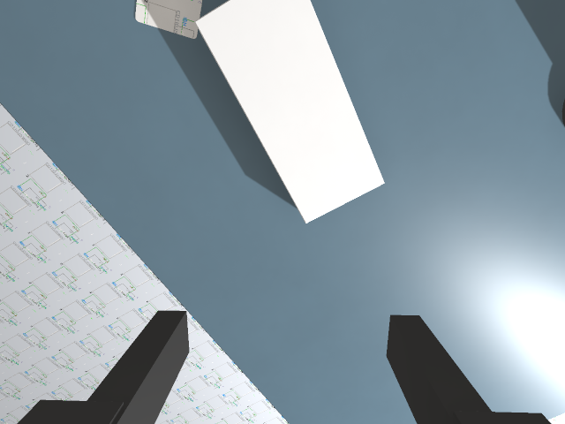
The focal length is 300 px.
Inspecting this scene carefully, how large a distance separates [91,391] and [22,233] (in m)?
0.98

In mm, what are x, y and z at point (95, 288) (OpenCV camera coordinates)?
(-890, 364, 1439)

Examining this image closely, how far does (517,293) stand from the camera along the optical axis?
423mm

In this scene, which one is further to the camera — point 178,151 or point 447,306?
point 447,306

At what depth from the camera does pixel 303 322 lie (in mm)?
412

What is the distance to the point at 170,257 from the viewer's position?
1.178 ft

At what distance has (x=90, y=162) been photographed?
12.26 inches

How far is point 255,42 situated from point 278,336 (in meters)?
0.35

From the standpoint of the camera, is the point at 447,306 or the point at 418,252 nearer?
the point at 418,252

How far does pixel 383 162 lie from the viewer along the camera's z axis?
33.7 centimetres

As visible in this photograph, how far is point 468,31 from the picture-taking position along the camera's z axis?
0.29m

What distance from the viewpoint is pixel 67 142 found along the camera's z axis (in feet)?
0.99

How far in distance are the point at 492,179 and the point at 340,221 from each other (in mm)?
184

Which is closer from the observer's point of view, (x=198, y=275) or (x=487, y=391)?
(x=198, y=275)

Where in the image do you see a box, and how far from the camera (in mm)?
(293, 99), 271 mm

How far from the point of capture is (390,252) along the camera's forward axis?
38.1 cm

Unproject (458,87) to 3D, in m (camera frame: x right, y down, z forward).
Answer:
(0.182, -0.129, 0.313)

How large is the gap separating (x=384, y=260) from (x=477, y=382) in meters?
0.30
